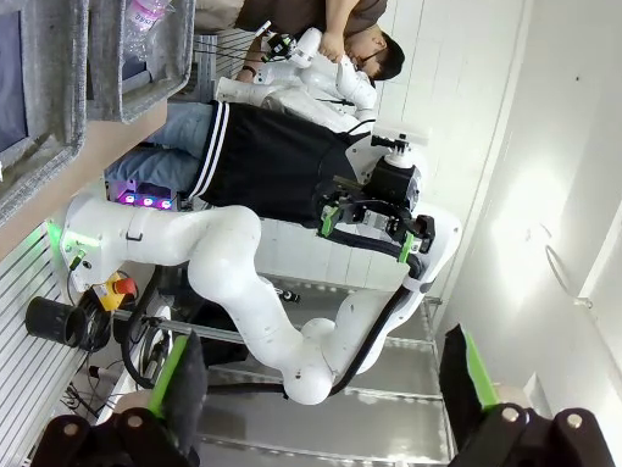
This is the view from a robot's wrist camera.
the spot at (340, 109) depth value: 1.88 m
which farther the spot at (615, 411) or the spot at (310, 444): The spot at (310, 444)
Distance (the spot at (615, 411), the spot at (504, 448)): 2.08 m
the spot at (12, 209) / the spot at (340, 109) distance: 1.66 m
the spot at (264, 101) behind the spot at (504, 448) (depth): 1.72 m
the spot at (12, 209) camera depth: 0.37 m
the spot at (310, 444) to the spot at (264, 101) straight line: 2.28 m
